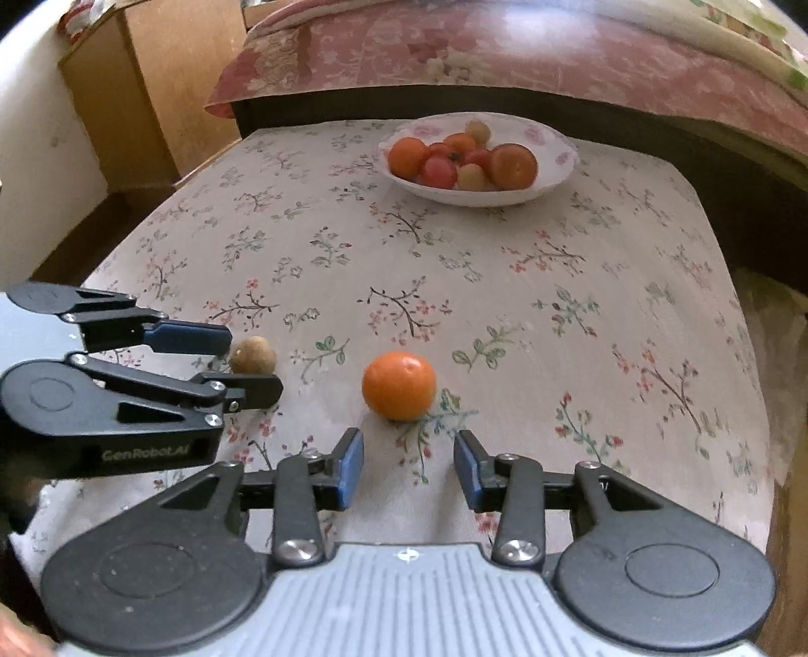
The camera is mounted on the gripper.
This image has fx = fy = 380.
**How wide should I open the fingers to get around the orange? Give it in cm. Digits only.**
3.4

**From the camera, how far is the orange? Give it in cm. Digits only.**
16.2

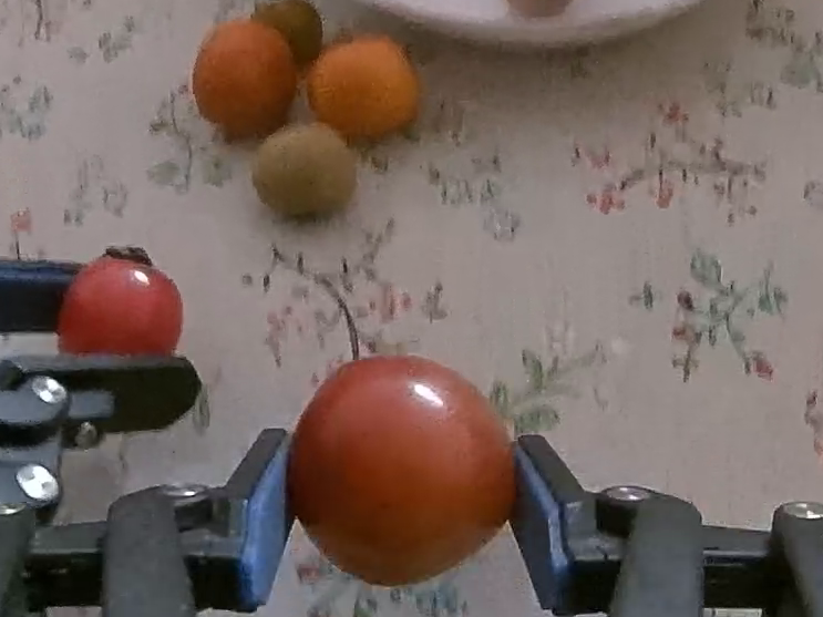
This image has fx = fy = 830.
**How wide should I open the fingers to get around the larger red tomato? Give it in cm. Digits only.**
3.7

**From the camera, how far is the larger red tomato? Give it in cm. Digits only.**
12.6

